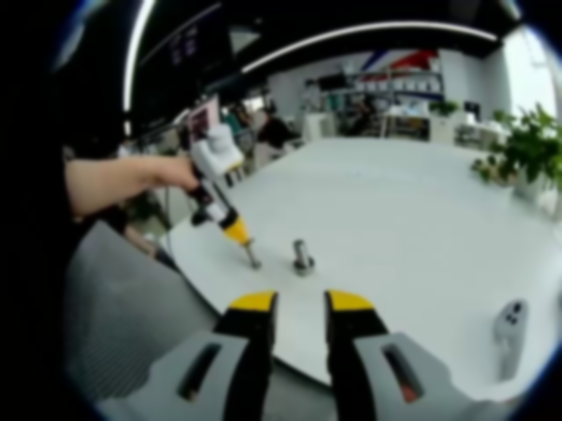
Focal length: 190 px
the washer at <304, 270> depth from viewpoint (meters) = 0.31
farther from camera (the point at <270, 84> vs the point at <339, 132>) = point at <270, 84>
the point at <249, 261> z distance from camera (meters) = 0.37
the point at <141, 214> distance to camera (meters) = 2.72
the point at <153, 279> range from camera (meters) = 0.25
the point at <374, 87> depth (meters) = 4.19
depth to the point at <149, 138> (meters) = 3.83
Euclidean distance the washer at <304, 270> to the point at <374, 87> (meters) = 5.80
